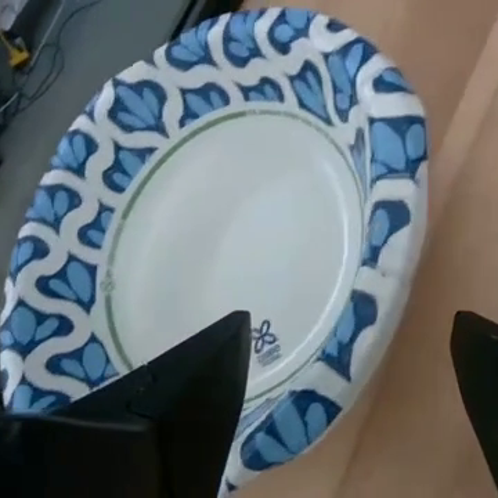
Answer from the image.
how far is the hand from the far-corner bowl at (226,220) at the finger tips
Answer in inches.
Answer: 4.4 in
